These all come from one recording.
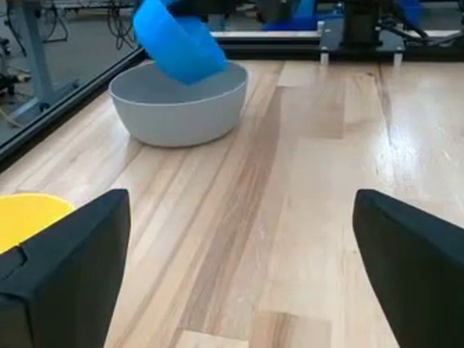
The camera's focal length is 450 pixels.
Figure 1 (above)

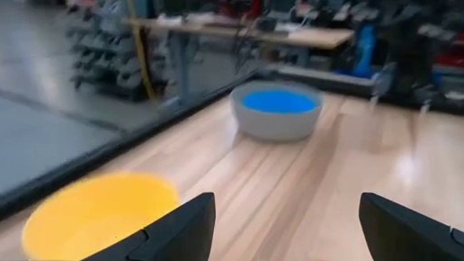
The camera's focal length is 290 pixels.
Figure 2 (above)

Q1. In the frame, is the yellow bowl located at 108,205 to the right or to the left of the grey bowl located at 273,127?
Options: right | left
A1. left

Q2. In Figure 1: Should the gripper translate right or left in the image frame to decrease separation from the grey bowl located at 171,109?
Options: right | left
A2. left

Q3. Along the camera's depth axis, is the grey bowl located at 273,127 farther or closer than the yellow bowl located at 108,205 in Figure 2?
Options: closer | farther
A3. farther

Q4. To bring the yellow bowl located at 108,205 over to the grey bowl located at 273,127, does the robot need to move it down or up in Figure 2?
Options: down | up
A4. up

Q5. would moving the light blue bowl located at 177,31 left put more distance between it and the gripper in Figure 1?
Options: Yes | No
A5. Yes

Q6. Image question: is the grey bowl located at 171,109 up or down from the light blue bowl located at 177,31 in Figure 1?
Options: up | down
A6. down

